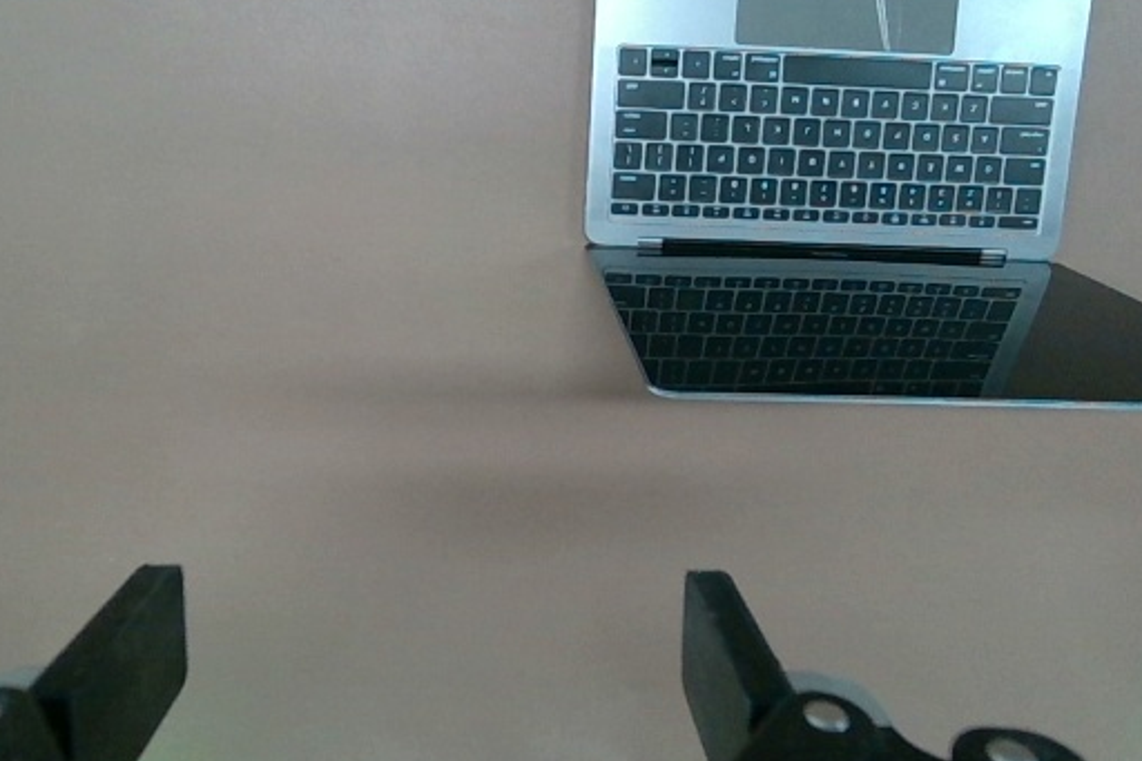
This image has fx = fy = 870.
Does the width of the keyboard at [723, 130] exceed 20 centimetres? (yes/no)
No
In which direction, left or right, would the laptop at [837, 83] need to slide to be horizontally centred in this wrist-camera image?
left
